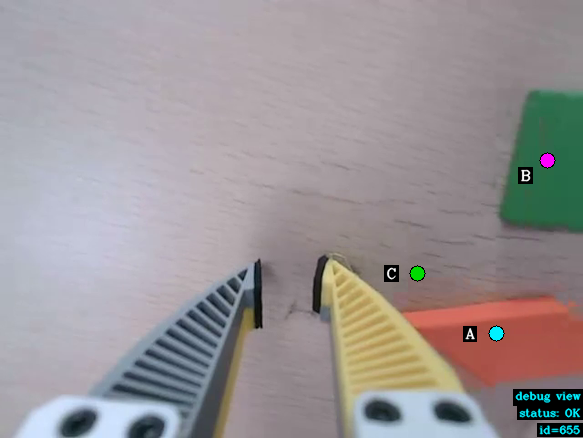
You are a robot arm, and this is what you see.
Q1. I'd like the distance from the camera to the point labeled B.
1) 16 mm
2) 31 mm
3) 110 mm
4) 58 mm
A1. 3)

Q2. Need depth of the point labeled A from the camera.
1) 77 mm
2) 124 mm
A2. 2)

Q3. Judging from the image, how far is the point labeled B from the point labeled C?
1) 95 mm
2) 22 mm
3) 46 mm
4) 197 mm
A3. 3)

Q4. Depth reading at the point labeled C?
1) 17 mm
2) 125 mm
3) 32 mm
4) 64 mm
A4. 2)

